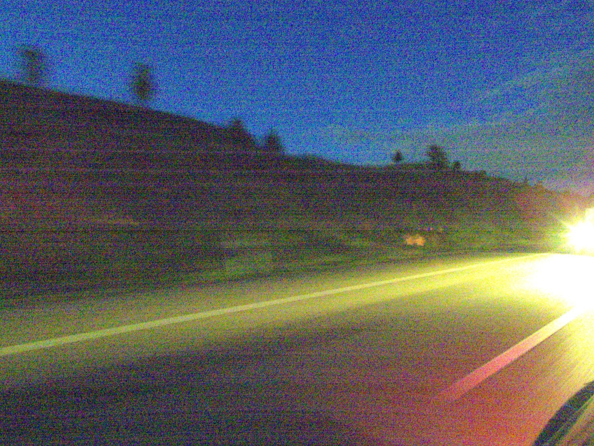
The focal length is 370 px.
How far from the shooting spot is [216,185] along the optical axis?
64.5 ft

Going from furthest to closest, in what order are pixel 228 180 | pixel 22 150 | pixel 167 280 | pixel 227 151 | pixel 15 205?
1. pixel 227 151
2. pixel 228 180
3. pixel 22 150
4. pixel 15 205
5. pixel 167 280

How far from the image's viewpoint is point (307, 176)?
85.6 ft

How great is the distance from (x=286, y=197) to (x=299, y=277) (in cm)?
1144

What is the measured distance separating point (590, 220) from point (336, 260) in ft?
46.8

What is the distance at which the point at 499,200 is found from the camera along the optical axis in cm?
4865

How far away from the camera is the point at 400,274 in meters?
10.8

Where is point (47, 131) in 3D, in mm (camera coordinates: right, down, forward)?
(-11957, -4217, 17146)

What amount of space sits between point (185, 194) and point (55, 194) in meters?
5.54

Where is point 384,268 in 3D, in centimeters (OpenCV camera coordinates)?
(279, 140, 1224)

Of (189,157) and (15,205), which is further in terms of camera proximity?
(189,157)

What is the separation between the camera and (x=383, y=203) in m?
27.6

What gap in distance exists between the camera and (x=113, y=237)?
40.7ft

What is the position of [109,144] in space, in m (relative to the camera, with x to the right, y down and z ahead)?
(-9.64, -3.86, 18.61)

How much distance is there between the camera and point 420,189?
3603 cm

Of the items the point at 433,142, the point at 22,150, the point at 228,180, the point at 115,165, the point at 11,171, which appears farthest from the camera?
the point at 433,142

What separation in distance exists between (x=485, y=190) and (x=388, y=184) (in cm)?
2561

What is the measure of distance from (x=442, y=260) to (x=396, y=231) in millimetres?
9482

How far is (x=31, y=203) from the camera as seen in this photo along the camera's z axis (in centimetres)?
1220

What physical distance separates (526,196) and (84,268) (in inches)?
2055

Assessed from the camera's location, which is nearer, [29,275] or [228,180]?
[29,275]

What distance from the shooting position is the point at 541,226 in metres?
45.7

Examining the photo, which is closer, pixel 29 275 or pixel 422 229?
pixel 29 275
